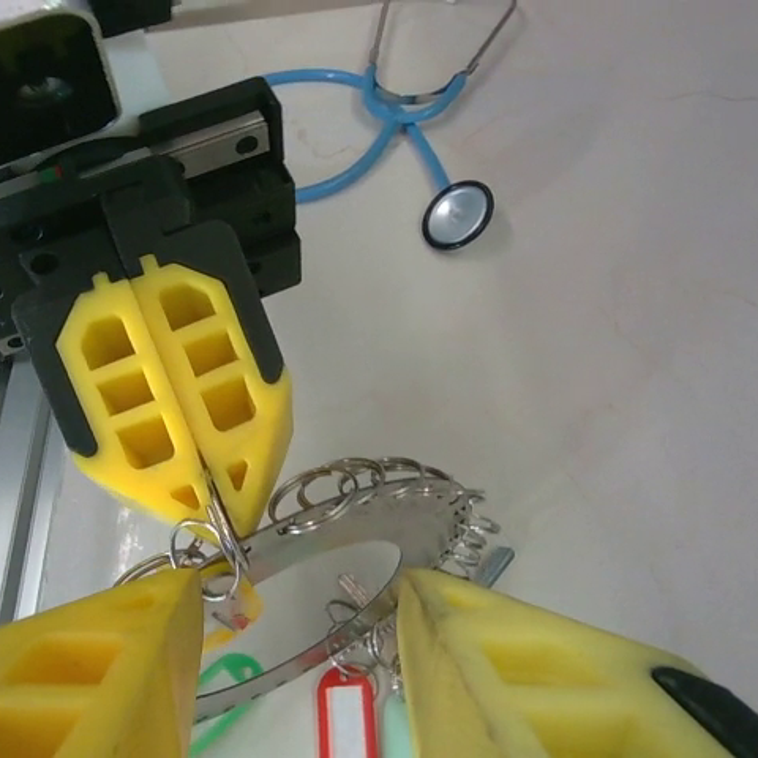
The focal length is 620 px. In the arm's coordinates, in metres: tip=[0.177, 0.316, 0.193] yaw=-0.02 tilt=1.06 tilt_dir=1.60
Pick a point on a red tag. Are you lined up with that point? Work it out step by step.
Red tag: pixel (348, 720)
Spot straight below the gripper: (332, 717)
Error right in the image ≈ 0.006 m
Error up in the image ≈ -0.002 m
Image right, in the arm's axes = (cos(yaw), sin(yaw)) = (cos(-0.02), sin(-0.02)) = (1.000, -0.020)
Image up, in the arm's axes = (-sin(yaw), cos(yaw)) = (0.020, 1.000)
Move = error right * image right + error up * image up = 0.006 * (1.000, -0.020) + (-0.002) * (0.020, 1.000) = (0.006, -0.002) m
New position = tip + move = (0.177, 0.316) + (0.006, -0.002) = (0.183, 0.314) m
Length of the move = sqrt(0.006^2 + (-0.002)^2) = 0.006 m
Lined up (within 0.02 m)? 0.006 < 0.02, so yes
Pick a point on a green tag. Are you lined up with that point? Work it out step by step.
Green tag: pixel (226, 673)
Spot straight below the gripper: (332, 717)
Error right in the image ≈ -0.043 m
Error up in the image ≈ 0.015 m
Image right, in the arm's axes = (cos(yaw), sin(yaw)) = (cos(-0.02), sin(-0.02)) = (1.000, -0.020)
Image up, in the arm's axes = (-sin(yaw), cos(yaw)) = (0.020, 1.000)
Move = error right * image right + error up * image up = -0.043 * (1.000, -0.020) + 0.015 * (0.020, 1.000) = (-0.043, 0.016) m
New position = tip + move = (0.177, 0.316) + (-0.043, 0.016) = (0.134, 0.332) m
Length of the move = sqrt((-0.043)^2 + 0.016^2) = 0.046 m
Lined up (within 0.02 m)? 0.046 >= 0.02, so no
